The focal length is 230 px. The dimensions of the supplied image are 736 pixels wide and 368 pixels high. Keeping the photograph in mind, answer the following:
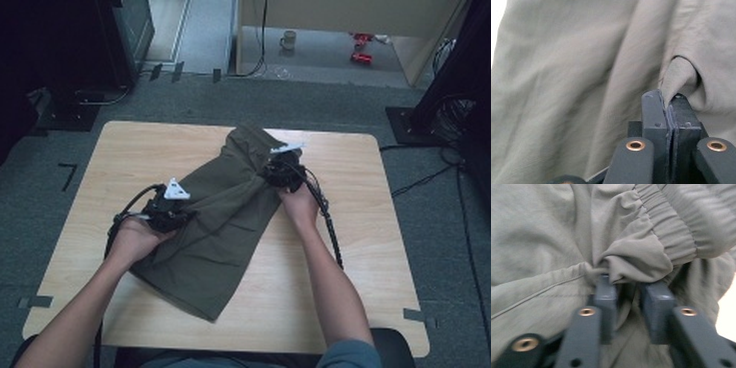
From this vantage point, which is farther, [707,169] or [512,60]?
[512,60]

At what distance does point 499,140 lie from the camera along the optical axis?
0.558ft

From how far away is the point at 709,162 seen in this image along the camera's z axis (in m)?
0.062

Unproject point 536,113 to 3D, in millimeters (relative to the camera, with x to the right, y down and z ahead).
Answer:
(-55, 16, 172)

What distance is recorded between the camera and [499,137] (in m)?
0.171

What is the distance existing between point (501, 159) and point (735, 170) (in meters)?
0.152

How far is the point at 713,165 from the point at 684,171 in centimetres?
2.2

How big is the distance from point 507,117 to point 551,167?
0.052 meters

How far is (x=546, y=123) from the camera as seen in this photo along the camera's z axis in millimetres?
164

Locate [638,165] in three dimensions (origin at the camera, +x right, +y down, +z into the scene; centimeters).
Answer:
(0.7, 2.0, 6.2)

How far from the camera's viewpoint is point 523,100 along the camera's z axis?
6.97 inches

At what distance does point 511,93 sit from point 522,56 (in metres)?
0.031

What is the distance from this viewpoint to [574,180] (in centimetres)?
5.9

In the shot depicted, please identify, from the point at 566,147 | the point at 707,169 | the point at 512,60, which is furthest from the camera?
the point at 512,60

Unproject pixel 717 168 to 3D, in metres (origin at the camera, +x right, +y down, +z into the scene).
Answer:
(0.029, 0.021, 0.059)

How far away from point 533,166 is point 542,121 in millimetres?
31

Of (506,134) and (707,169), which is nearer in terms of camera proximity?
(707,169)

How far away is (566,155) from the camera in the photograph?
0.524ft

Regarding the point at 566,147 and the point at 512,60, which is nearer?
the point at 566,147

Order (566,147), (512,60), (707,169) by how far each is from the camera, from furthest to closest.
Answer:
(512,60) → (566,147) → (707,169)

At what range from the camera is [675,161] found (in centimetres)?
8.0

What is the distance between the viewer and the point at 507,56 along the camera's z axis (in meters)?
0.191
